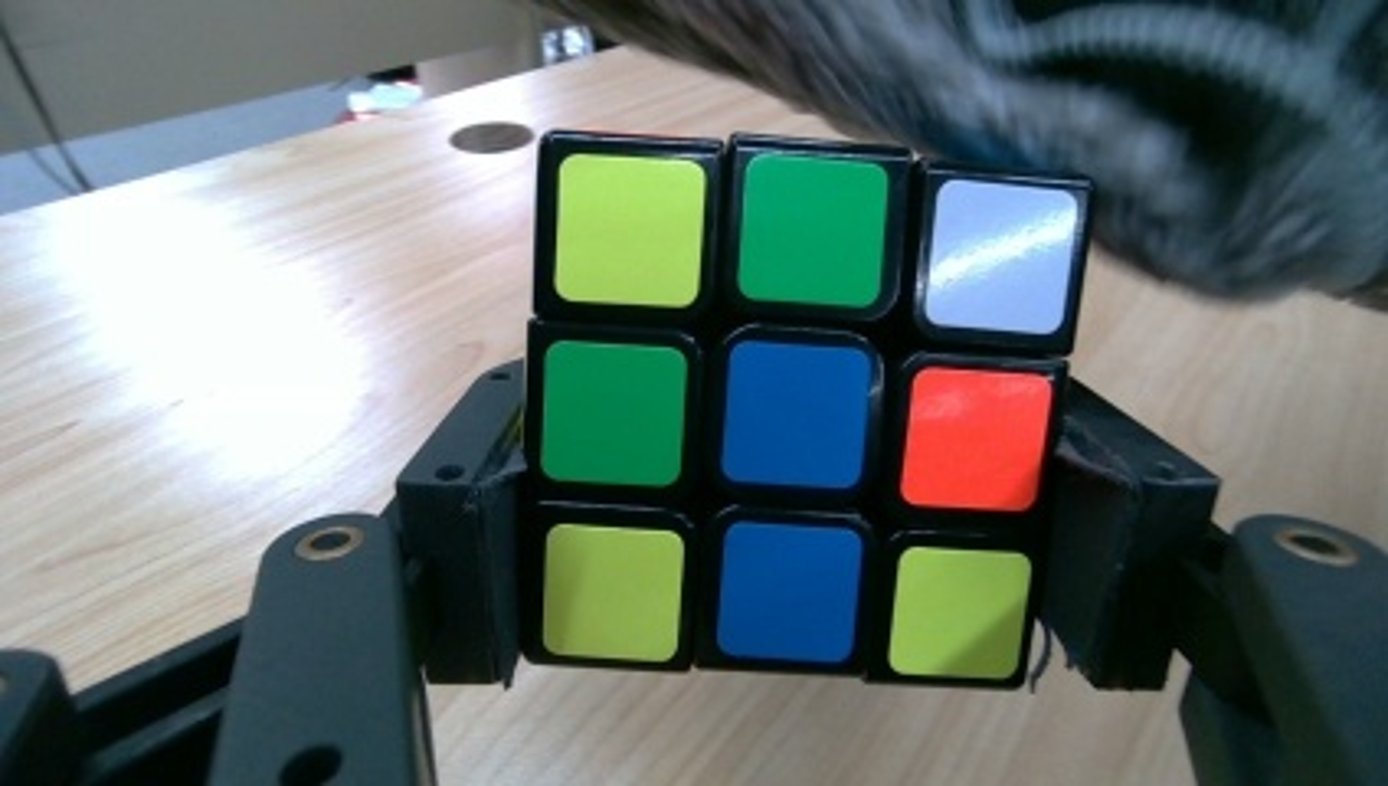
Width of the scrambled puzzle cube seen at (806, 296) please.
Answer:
Around 58 millimeters.
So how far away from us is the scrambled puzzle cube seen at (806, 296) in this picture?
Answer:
Around 75 millimeters.
